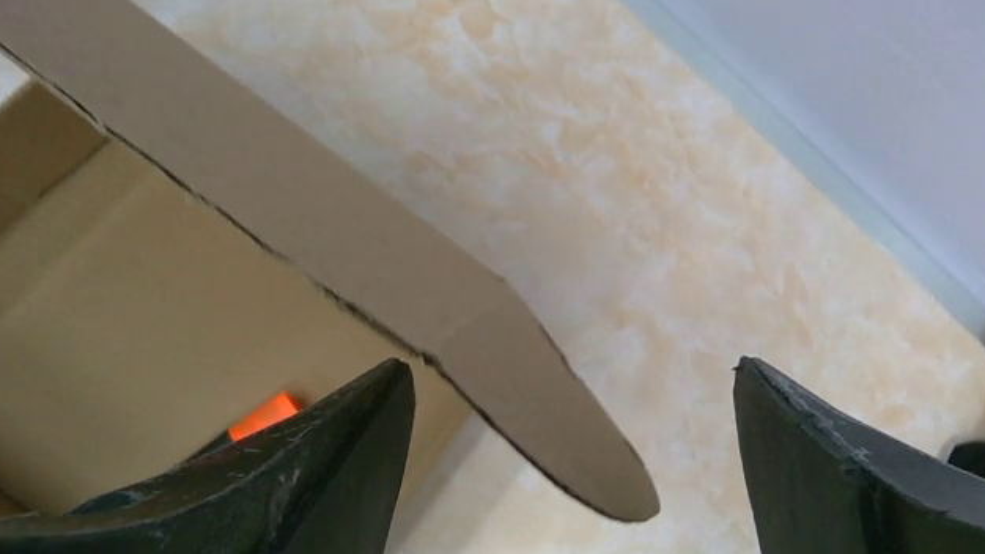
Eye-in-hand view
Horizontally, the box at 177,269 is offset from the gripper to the left.
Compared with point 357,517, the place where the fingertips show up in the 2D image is higher.
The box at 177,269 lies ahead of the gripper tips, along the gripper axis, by 16.2 cm.
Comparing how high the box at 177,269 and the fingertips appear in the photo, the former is higher.
